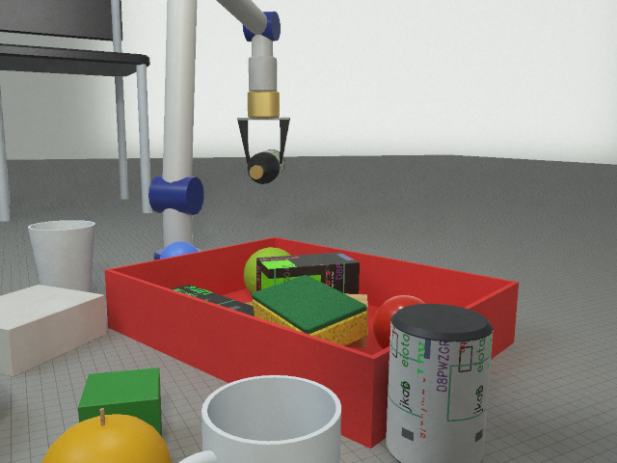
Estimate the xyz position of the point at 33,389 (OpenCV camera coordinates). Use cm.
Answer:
(-26.3, 15.1, 52.3)

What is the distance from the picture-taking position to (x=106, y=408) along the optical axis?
1.269ft

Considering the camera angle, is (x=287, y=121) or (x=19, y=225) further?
(x=19, y=225)

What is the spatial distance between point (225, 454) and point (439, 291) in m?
0.48

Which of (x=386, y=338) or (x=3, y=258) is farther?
(x=3, y=258)

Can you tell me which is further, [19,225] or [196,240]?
[19,225]

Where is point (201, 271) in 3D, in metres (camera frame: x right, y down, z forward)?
(-0.153, 0.057, 0.784)

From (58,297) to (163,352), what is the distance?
14.7cm

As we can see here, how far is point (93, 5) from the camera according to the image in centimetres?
183.6

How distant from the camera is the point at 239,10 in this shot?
1.13 m

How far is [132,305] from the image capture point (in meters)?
0.64

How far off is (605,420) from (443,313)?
0.20 meters

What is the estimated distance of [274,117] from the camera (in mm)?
1315

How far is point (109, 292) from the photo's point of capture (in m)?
0.67

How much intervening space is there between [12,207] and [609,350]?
1700mm

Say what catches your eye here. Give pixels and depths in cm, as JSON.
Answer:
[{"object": "cup", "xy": [64, 253], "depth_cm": 74.9}, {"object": "box", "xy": [46, 325], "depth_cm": 58.0}]

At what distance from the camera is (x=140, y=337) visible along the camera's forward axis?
0.64m

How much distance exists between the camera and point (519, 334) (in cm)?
68.2
